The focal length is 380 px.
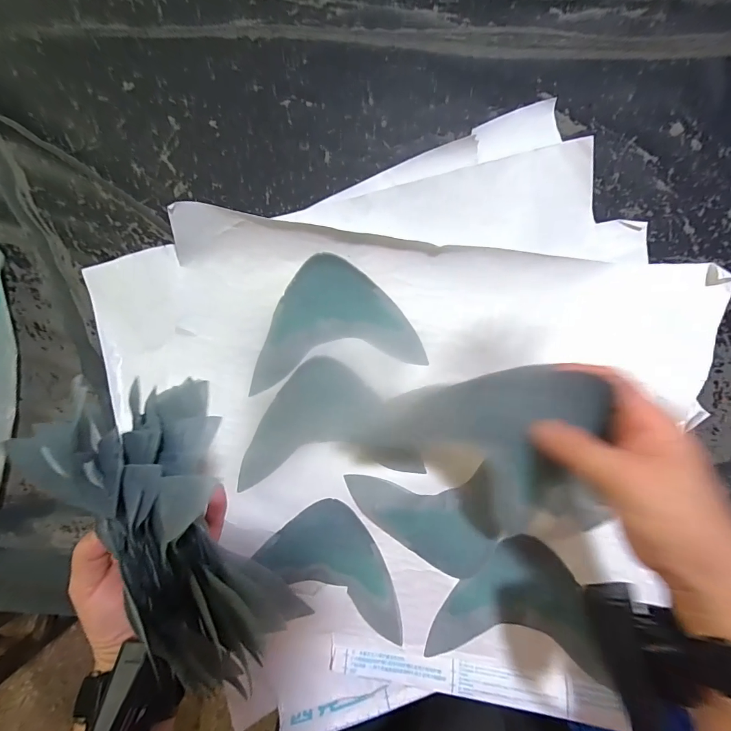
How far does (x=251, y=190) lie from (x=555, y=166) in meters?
0.29

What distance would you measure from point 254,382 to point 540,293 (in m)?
0.29

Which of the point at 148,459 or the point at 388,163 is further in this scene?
the point at 388,163

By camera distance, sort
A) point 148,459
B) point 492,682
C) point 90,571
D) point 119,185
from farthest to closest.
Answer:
point 119,185 > point 492,682 > point 90,571 > point 148,459

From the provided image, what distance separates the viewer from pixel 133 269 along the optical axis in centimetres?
35.7

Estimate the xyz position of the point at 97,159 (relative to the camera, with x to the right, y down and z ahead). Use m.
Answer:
(-0.271, -0.208, 0.382)

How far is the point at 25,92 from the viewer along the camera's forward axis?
0.38 metres

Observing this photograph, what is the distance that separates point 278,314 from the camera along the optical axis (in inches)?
14.46

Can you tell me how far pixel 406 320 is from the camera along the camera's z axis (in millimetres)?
373

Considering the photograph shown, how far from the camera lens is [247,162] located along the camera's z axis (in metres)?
0.39

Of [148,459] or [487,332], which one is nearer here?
[148,459]

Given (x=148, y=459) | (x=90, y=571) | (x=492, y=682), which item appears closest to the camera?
(x=148, y=459)

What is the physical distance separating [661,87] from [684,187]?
10.3cm

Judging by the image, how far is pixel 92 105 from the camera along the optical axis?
1.271 ft

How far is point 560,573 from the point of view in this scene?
343 mm

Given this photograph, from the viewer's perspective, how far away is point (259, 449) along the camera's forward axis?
0.37 meters

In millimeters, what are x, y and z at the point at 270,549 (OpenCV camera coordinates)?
(-89, 173, 355)

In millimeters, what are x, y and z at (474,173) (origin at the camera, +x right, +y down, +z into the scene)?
(100, -176, 346)

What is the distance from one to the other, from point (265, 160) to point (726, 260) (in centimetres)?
47.8

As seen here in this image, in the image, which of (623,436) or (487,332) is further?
(487,332)

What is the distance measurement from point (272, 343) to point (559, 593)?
35.3 cm

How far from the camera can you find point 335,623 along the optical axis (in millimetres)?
358

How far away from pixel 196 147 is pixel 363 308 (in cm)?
23.8
